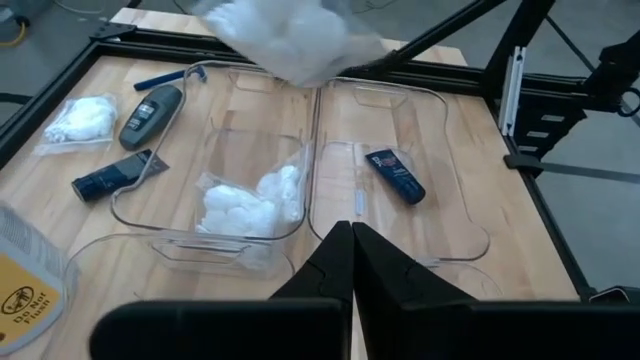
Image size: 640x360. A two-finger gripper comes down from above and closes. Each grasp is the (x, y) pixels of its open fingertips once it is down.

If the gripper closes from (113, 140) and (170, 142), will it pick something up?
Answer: No

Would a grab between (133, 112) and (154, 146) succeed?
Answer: Yes

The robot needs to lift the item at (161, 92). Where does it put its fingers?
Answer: [[126, 117], [168, 137]]

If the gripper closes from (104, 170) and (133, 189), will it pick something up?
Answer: Yes

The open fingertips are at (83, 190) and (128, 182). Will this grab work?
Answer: No

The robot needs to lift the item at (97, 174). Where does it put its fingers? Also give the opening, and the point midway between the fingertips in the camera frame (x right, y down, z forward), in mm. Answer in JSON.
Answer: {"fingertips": [[112, 157], [124, 201]], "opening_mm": 80, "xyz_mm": [-260, -6, 408]}

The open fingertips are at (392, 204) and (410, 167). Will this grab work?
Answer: Yes

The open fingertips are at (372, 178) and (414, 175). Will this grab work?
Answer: Yes

